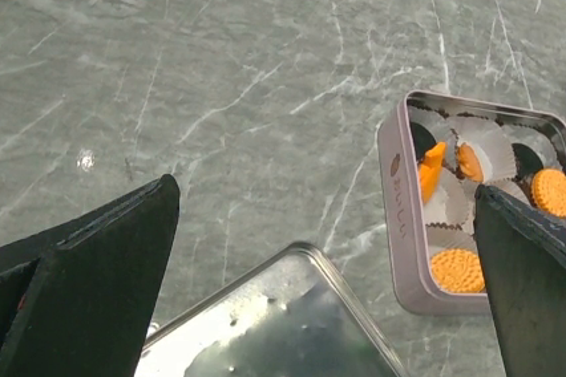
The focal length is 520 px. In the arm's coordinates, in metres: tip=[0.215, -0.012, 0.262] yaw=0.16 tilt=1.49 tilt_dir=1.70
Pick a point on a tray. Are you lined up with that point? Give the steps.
Tray: at (281, 361)
Where the gripper would land if lowered vertically: (199, 356)
Offset right in the picture ≈ 0.056 m
Offset up in the picture ≈ 0.001 m
Picture right, in the arm's axes = (cos(yaw), sin(yaw)) = (cos(0.16), sin(0.16)) = (0.987, 0.159)
Picture up, in the arm's axes = (-sin(yaw), cos(yaw)) = (-0.159, 0.987)
Move = offset right × picture right + offset up × picture up = 0.056 × (0.987, 0.159) + 0.001 × (-0.159, 0.987) = (0.055, 0.010) m
Goal = tip + move = (0.215, -0.012) + (0.055, 0.010) = (0.270, -0.002) m
Distance to move = √(0.055² + 0.010²) = 0.056 m
Lined up (within 0.02 m)? 0.056 ≥ 0.02, so no
